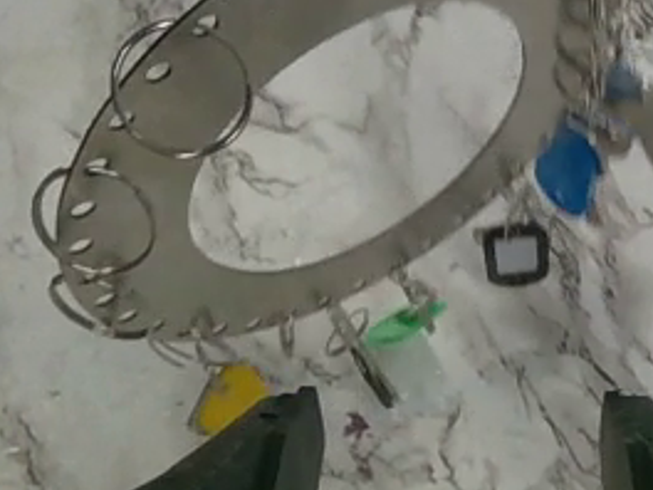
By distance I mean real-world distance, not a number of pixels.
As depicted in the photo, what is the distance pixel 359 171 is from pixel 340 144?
14 millimetres

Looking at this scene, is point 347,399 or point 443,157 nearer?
point 347,399

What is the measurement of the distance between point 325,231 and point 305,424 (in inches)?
9.33

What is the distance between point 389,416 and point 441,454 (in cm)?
2.3

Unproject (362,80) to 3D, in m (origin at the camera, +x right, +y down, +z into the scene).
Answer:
(0.016, -0.067, 0.404)

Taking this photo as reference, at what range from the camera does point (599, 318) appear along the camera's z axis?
358 mm

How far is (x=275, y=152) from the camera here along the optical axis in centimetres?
39.3

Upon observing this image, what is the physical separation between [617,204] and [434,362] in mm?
103

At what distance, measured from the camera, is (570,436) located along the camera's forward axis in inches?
13.45

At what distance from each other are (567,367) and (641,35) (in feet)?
0.503

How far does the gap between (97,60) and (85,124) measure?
3.0cm

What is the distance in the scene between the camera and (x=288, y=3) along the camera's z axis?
166mm

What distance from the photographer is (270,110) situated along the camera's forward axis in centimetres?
40.1

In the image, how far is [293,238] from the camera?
37.9 centimetres

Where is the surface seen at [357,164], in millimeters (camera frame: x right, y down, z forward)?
(13, -31, 389)

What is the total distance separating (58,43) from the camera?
418 millimetres

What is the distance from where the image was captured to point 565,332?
1.172ft

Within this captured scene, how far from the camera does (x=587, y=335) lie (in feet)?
1.168

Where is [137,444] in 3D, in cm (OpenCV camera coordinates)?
(-6.5, 7.0, 35.2)
